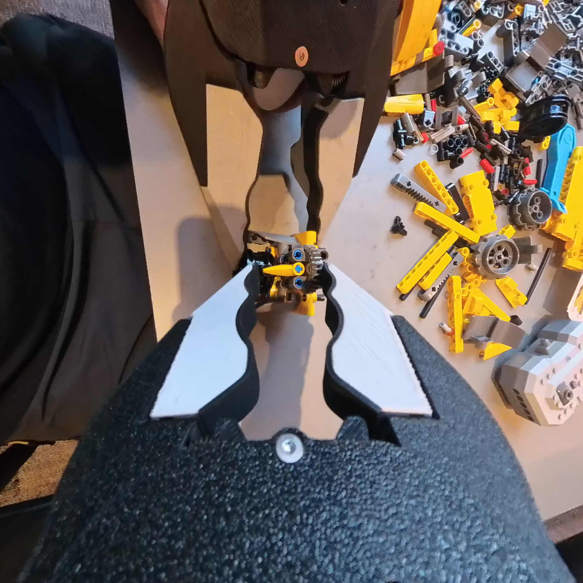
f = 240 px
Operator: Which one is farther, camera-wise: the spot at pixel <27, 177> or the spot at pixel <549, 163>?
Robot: the spot at pixel <549, 163>
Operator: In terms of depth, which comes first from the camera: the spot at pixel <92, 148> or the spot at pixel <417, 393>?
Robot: the spot at pixel <417, 393>
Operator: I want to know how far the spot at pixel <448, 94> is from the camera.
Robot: 8.3 inches
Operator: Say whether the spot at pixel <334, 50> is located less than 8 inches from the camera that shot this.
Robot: yes
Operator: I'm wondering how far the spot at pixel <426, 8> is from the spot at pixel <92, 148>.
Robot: 11.6 inches
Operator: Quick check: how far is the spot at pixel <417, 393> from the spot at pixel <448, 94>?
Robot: 10.4 inches
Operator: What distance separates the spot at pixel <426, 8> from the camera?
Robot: 6.0 inches
